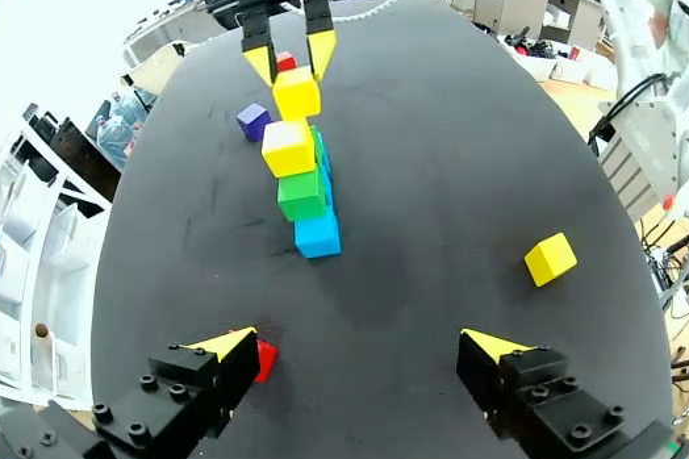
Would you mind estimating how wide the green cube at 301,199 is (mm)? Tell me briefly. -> About 33 mm, judging by the image.
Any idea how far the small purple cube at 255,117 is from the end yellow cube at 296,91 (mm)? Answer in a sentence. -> I get 131 mm.
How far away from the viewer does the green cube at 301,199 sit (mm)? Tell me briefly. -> 189 mm, roughly.
